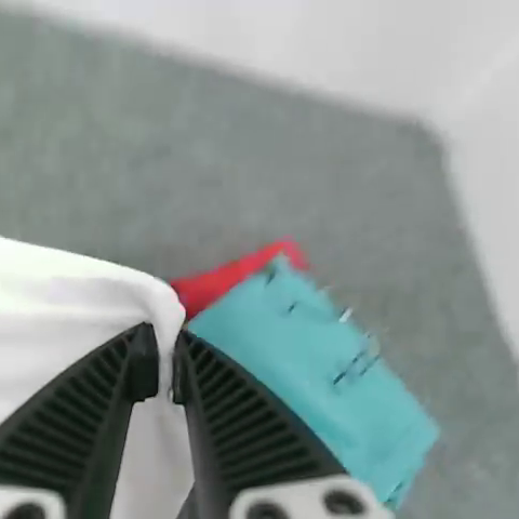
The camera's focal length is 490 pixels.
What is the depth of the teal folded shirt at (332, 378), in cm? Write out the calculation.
True size ~ 16.9 cm
Edges: (232, 289), (423, 460)
Apparent size = sqrt((423 - 232)**2 + (460 - 289)**2) = 256 px
Depth = focal length * true size / apparent size = 490 * 16.9 / 256 = 32.3 cm
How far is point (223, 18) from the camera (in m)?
0.478
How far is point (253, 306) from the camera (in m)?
0.317
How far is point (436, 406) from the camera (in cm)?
43.1
